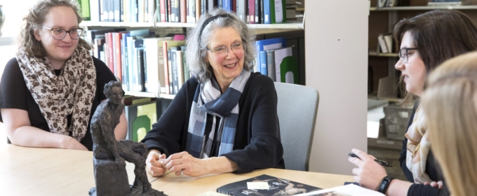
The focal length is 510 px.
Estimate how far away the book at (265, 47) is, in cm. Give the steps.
Endpoints: (266, 39), (266, 74)
True size ≈ 19.0 cm
Size in the image = 74 - 39 = 35 px
Distance from the camera = focal length * true size / size in the image = 510 * 19.0 / 35 = 276.9 cm
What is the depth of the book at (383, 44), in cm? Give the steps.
Endpoints: (379, 34), (385, 53)
True size ≈ 18.2 cm
Size in the image = sqrt((385 - 379)^2 + (53 - 34)^2) = 20 px
Distance from the camera = focal length * true size / size in the image = 510 * 18.2 / 20 = 464.1 cm
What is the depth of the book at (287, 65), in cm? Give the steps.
Endpoints: (284, 48), (284, 82)
True size ≈ 18.6 cm
Size in the image = 82 - 48 = 34 px
Distance from the camera = focal length * true size / size in the image = 510 * 18.6 / 34 = 279.0 cm
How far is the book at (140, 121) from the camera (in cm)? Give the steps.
Endpoints: (138, 103), (138, 141)
True size ≈ 25.5 cm
Size in the image = 141 - 103 = 38 px
Distance from the camera = focal length * true size / size in the image = 510 * 25.5 / 38 = 342.2 cm
